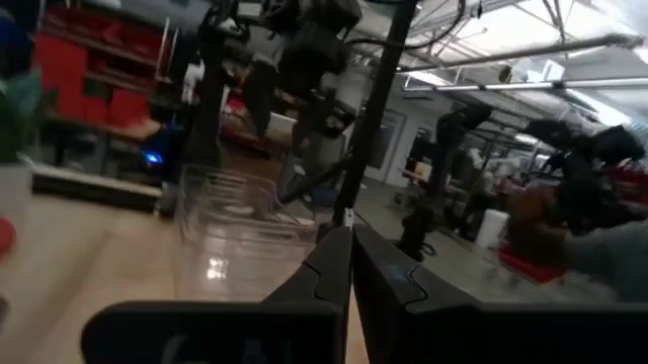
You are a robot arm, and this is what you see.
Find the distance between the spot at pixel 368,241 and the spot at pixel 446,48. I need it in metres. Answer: 4.928
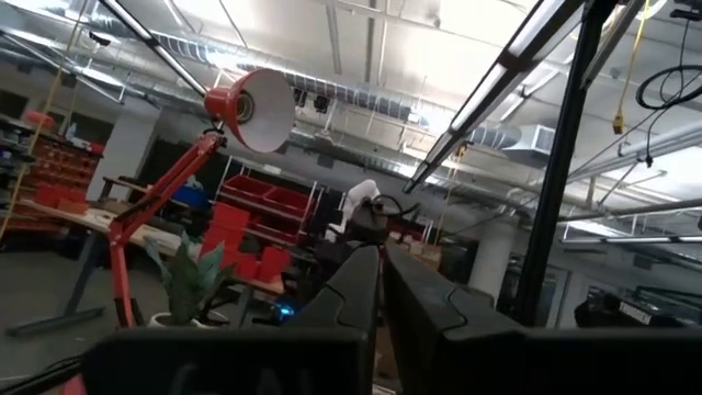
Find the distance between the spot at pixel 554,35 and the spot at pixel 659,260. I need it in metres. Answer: 4.466
